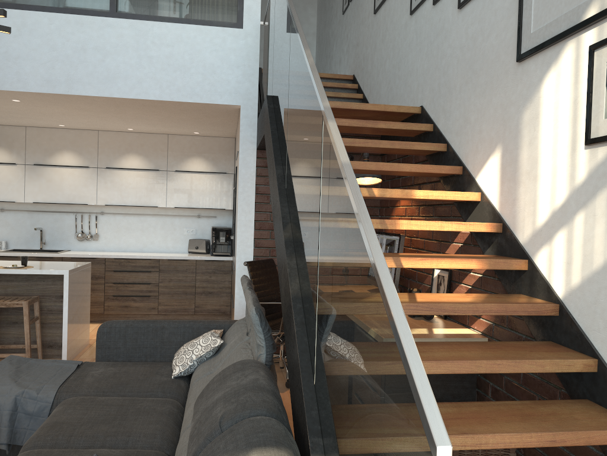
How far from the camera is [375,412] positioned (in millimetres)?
1094

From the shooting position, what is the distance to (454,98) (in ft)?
11.4

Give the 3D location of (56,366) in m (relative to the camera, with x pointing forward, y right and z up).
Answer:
(3.19, -1.50, -0.84)

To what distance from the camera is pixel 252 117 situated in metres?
4.88

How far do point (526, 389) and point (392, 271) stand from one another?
1.64 metres

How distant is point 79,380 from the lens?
9.86 feet

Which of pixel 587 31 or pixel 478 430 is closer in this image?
pixel 478 430

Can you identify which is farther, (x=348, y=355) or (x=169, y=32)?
(x=169, y=32)

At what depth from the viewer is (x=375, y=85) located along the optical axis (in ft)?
17.5

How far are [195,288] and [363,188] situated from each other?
4165mm

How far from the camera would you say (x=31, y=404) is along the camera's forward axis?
2.78 meters

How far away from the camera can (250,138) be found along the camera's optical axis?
4.88 metres

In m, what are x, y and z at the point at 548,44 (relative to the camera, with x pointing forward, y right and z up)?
(2.43, 1.13, 0.85)

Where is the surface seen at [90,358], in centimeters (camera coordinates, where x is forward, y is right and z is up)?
(494, -200, -122)

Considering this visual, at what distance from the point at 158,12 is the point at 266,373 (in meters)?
3.83

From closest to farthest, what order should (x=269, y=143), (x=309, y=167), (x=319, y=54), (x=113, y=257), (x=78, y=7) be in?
(x=309, y=167) < (x=269, y=143) < (x=78, y=7) < (x=113, y=257) < (x=319, y=54)

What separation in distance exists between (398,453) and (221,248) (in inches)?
235

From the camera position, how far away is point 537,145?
8.28ft

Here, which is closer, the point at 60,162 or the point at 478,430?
the point at 478,430

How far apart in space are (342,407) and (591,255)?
136cm

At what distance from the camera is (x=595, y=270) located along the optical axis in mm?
2114

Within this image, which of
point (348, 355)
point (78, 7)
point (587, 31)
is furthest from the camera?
point (78, 7)

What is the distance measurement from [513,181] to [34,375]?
2.86m
